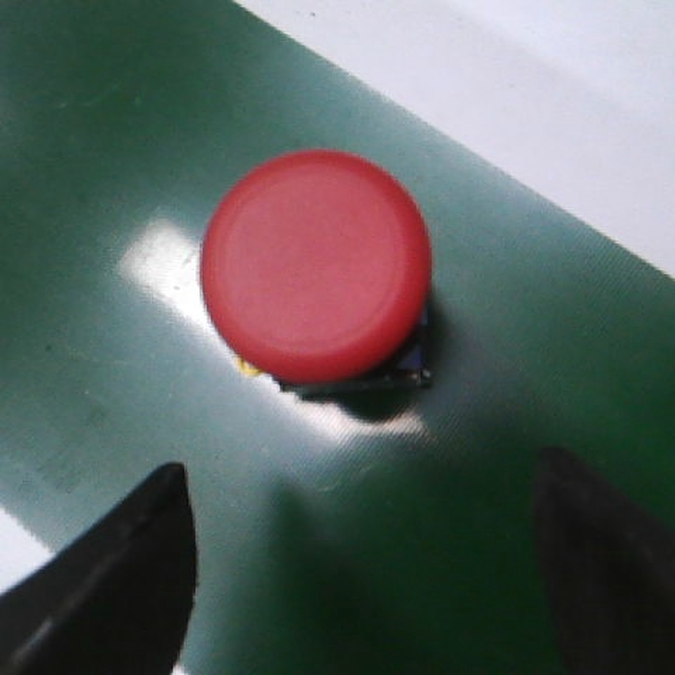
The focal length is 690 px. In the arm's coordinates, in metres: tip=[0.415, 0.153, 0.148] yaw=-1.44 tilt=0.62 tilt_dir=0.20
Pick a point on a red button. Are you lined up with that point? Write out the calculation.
Red button: pixel (318, 259)
Where the gripper would land, going straight down: (383, 508)
Offset right in the image ≈ -0.007 m
Offset up in the image ≈ 0.038 m
Image right, in the arm's axes = (cos(yaw), sin(yaw)) = (cos(-1.44), sin(-1.44)) = (0.130, -0.991)
Image up, in the arm's axes = (-sin(yaw), cos(yaw)) = (0.991, 0.130)
Move = offset right × image right + offset up × image up = -0.007 × (0.130, -0.991) + 0.038 × (0.991, 0.130) = (0.037, 0.012) m
Target = tip + move = (0.415, 0.153) + (0.037, 0.012) = (0.452, 0.165) m
Length of the move = √(0.037² + 0.012²) = 0.039 m
Lined up (within 0.02 m)? 0.039 ≥ 0.02, so no
